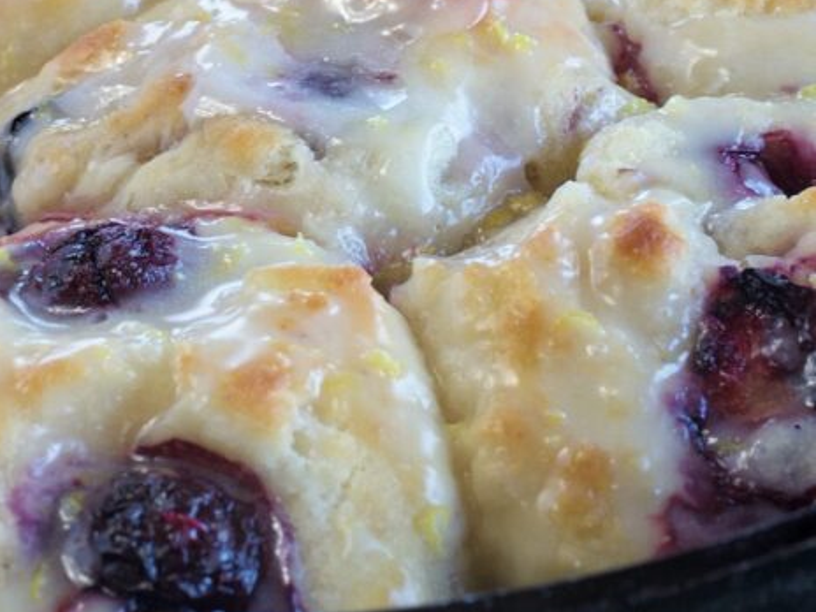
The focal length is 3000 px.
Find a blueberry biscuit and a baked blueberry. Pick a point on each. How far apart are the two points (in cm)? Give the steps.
Blueberry biscuit: at (97, 437), depth ≈ 27.7 cm
Baked blueberry: at (174, 537), depth ≈ 26.6 cm
Gap in the image plane ≈ 1.0 cm
Depth gap = 27.7 - 26.6 = 1.1 cm
Distance = √(gap in the image plane² + depth gap²) = √(1.0² + 1.1²) = 1.5 cm
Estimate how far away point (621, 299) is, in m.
0.287
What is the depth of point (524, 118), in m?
0.315
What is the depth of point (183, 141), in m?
0.312
